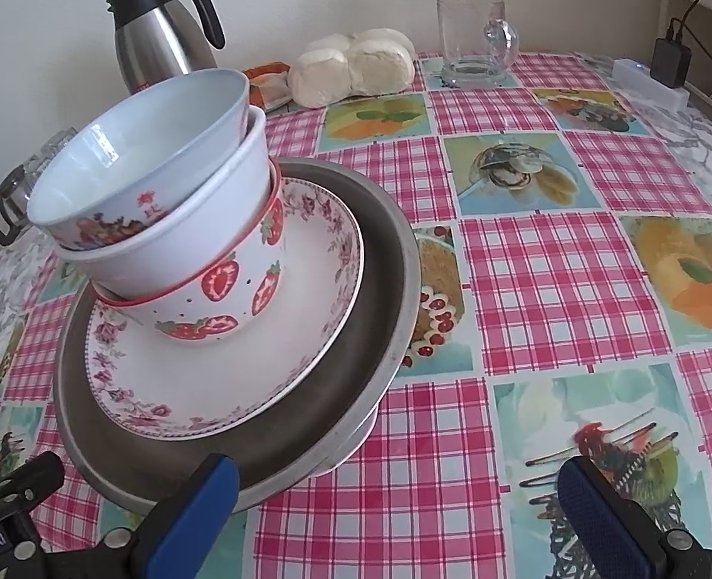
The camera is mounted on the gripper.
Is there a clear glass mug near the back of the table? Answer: Yes, there is.
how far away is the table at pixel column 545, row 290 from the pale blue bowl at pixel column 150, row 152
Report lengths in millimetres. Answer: 241 millimeters
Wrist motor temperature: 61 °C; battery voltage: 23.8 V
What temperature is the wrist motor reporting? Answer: The wrist motor is reporting 61 °C.
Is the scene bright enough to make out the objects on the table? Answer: Yes, the light is good enough to see the objects clearly.
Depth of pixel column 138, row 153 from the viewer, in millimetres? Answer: 175 millimeters
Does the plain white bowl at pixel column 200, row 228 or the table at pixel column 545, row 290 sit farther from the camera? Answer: The table
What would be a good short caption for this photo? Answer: Stacked dishes on a patterned tablecloth
